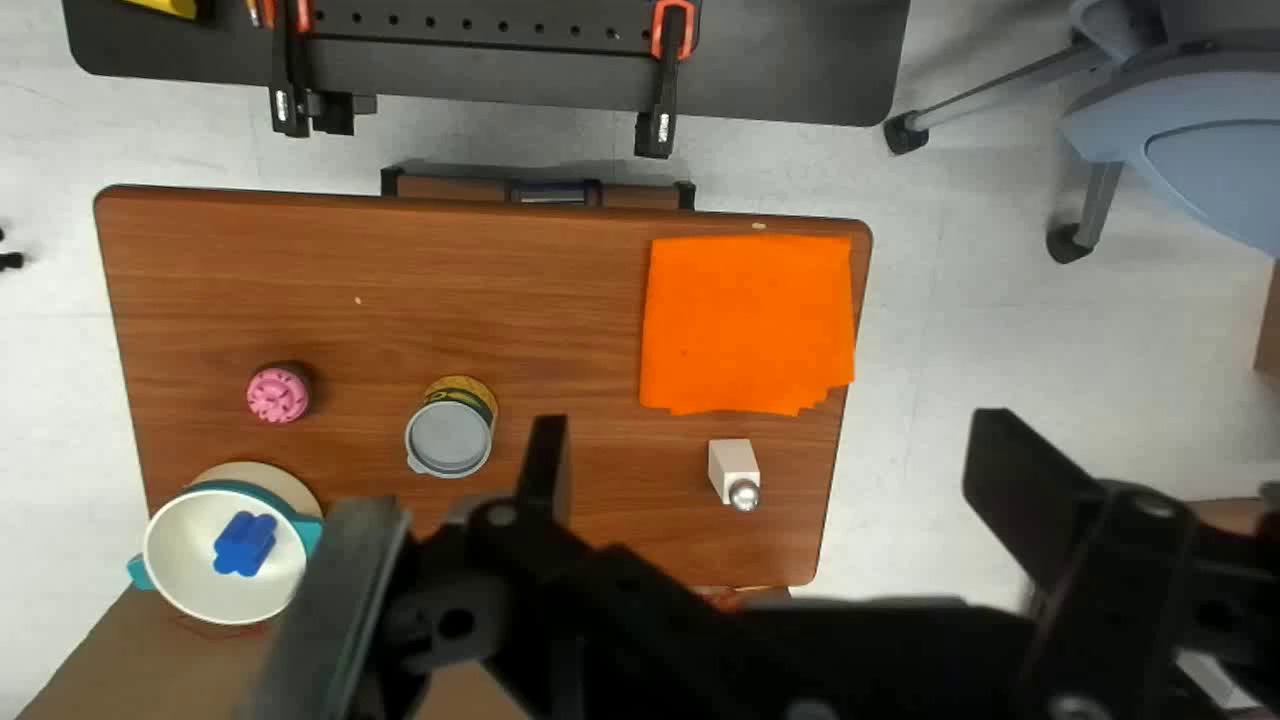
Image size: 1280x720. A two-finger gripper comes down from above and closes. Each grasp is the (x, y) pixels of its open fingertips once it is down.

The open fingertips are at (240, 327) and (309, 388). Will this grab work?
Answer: No

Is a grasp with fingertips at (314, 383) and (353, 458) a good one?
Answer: No

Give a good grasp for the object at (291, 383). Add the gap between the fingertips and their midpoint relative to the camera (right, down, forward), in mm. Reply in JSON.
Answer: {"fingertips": [[257, 357], [323, 409]], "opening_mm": 63, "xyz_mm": [-276, 18, 578]}

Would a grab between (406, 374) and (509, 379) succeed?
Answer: No

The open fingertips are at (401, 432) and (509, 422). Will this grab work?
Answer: Yes

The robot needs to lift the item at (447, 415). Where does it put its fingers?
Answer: [[402, 407], [505, 440]]

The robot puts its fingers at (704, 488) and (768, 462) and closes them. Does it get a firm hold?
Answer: Yes

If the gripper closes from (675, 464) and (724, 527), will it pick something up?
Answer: No

